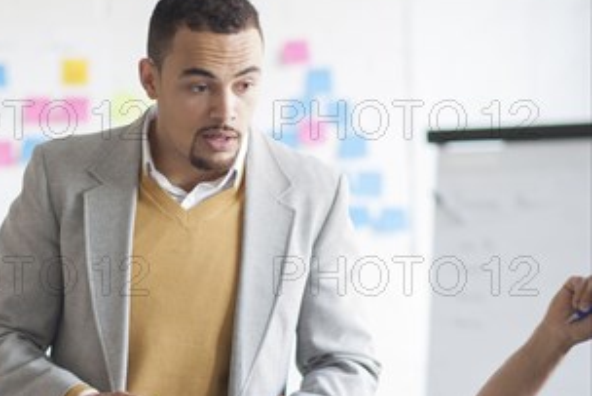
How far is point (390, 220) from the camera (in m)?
4.662
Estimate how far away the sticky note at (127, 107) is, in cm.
462.8
